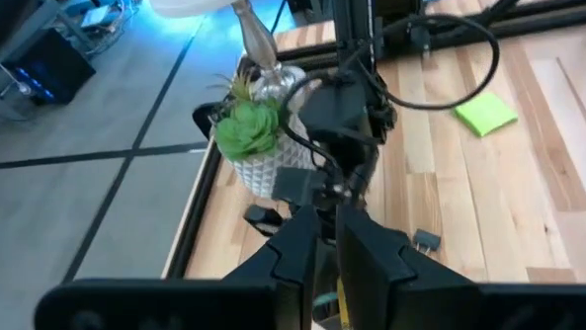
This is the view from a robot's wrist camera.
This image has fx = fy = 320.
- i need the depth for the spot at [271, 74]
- roughly 64.0 cm
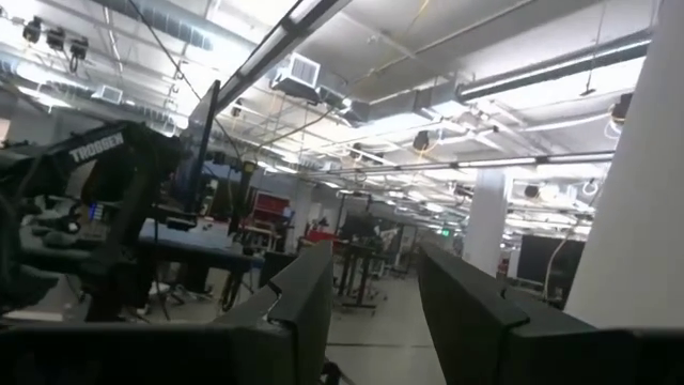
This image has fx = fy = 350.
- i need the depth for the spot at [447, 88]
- roughly 353.0 cm
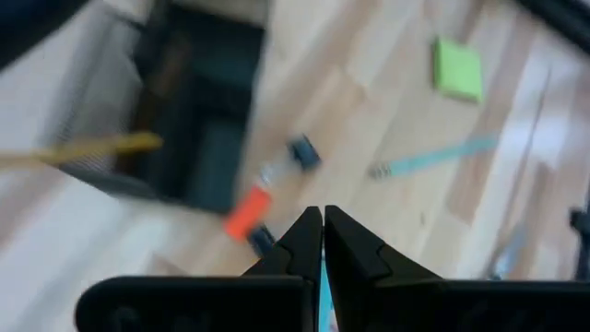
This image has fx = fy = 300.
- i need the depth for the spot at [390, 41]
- roughly 37.4 cm
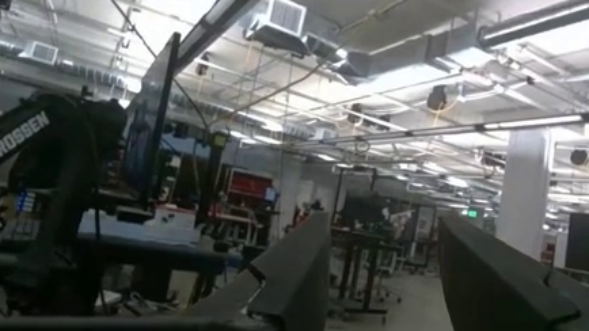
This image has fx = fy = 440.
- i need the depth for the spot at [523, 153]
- roughly 454.4 cm
